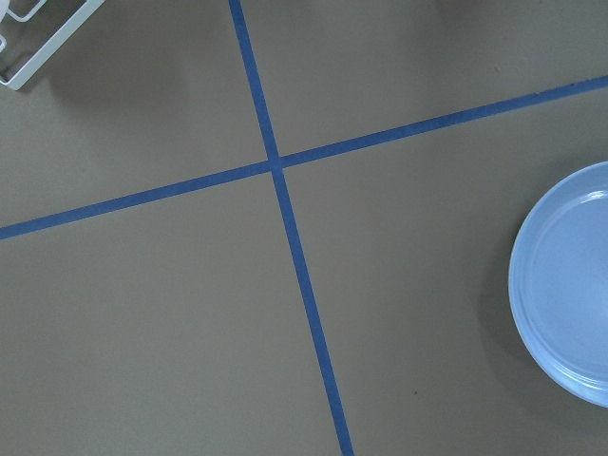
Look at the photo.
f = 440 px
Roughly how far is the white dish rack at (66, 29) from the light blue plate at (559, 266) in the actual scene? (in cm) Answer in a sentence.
The white dish rack at (66, 29) and the light blue plate at (559, 266) sit about 46.4 centimeters from each other.
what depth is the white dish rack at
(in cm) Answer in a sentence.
In this image, the depth of the white dish rack is roughly 37.7 centimeters.
